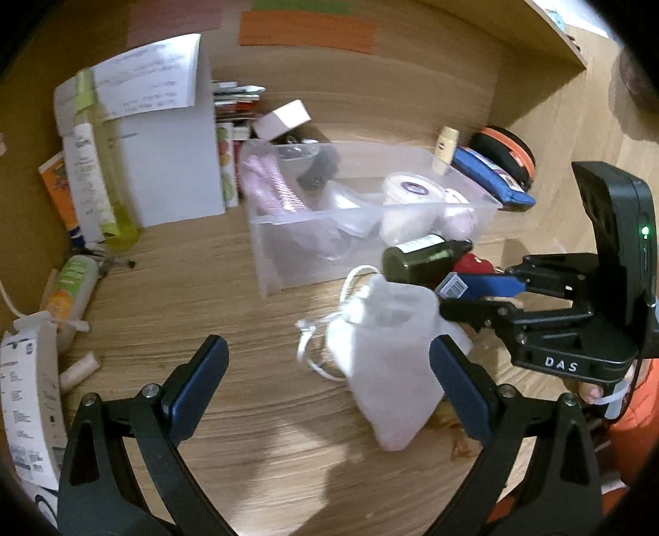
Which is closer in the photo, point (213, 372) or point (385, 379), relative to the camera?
point (213, 372)

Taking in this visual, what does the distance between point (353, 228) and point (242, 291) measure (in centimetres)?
10.7

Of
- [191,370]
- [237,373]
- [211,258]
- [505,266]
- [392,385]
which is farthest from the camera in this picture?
[505,266]

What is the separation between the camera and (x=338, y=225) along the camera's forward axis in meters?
0.18

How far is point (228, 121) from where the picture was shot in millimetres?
237

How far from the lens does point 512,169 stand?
35.1 centimetres

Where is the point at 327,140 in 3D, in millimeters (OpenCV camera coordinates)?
(-2, -213, 395)

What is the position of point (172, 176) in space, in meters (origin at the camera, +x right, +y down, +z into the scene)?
(-0.178, -0.102, 0.236)

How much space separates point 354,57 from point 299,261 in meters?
0.35

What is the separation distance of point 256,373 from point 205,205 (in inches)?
8.38

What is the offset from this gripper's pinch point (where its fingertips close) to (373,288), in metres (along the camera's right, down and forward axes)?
(0.031, -0.019, 0.041)

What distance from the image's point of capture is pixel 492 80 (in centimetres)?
35.2

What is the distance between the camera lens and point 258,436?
126 mm

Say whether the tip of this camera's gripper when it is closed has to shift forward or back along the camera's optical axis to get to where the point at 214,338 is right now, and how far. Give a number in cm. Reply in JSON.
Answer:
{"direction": "back", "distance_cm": 3.4}

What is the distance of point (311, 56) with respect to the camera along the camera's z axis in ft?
0.93

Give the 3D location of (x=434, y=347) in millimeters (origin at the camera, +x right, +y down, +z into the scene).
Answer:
(47, 36, 103)

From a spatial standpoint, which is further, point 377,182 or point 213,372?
point 377,182

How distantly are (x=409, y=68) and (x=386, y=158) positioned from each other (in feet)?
0.68

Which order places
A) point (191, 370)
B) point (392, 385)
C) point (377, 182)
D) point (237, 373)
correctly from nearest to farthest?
point (191, 370) → point (392, 385) → point (237, 373) → point (377, 182)

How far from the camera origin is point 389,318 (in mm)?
149

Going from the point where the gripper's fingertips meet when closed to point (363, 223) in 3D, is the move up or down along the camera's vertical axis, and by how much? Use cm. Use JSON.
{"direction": "up", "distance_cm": 6.6}

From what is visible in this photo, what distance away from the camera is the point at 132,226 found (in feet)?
0.77

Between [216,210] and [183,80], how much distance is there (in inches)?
6.65

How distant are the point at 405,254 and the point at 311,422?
13.8cm

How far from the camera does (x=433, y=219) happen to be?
0.21 metres

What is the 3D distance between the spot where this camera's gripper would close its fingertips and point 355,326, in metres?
0.02
